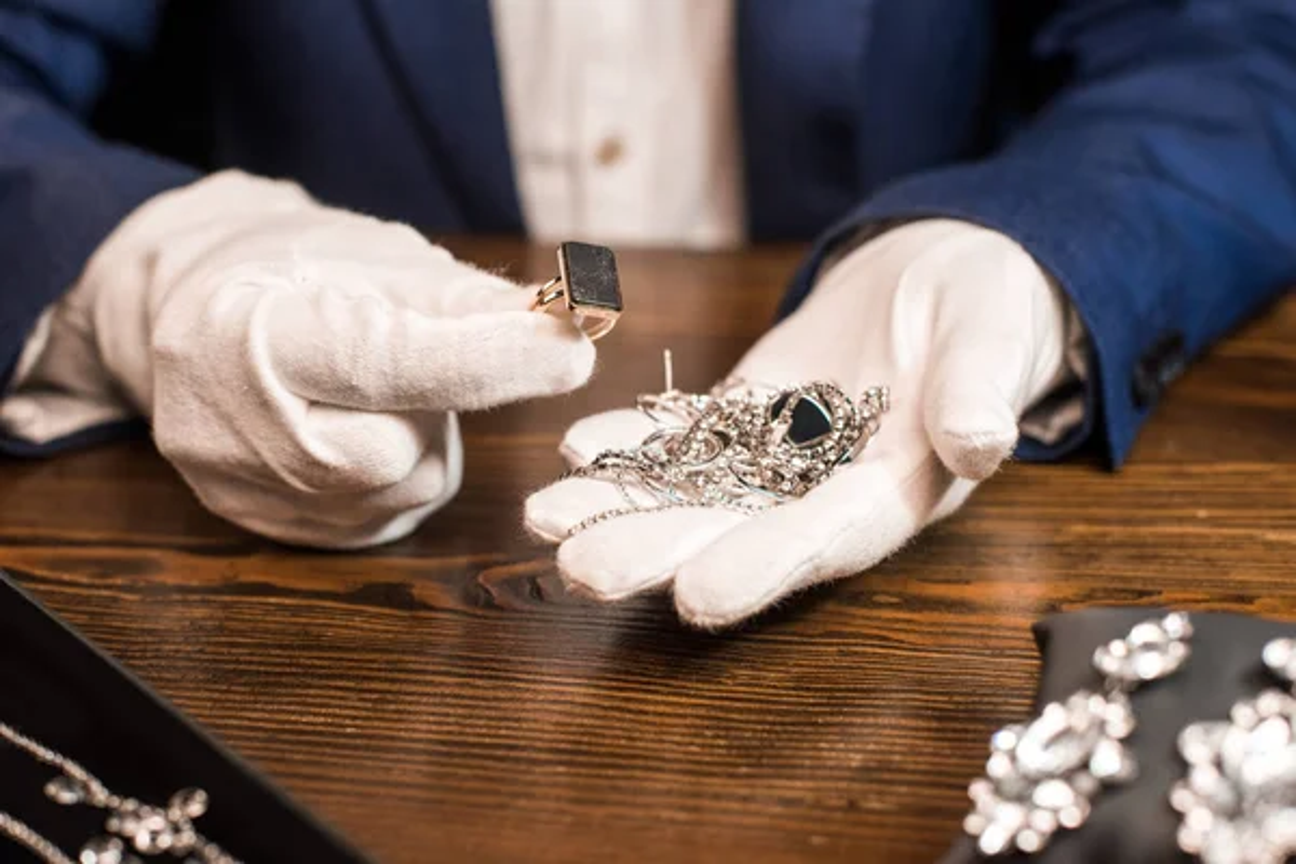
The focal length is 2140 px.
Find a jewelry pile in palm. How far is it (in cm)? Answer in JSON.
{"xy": [737, 446], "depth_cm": 57.2}
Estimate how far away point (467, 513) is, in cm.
59.8
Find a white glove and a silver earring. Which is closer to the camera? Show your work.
White glove: at (916, 459), depth ≈ 54.8 cm
Silver earring: at (1070, 746), depth ≈ 44.8 cm
Comparison: 44.8 < 54.8
Answer: silver earring
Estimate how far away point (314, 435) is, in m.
0.54
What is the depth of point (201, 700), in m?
0.51
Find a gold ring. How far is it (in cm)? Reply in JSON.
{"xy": [584, 288], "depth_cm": 51.2}
